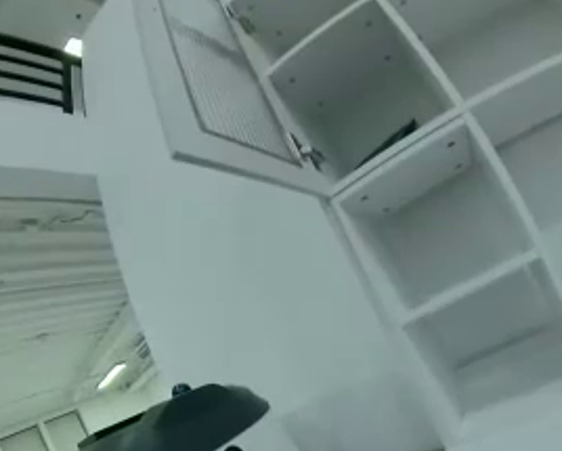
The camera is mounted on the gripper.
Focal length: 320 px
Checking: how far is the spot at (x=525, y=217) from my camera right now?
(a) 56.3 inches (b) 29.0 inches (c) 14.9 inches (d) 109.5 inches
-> (c) 14.9 inches
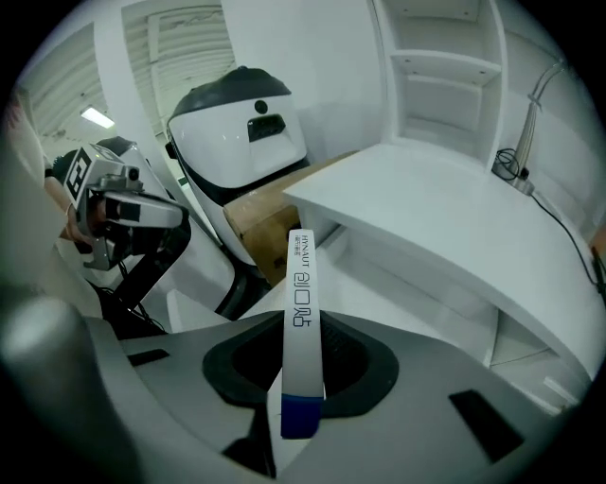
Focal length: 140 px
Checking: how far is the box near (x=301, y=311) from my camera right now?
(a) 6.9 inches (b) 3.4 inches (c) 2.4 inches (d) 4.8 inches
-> (b) 3.4 inches
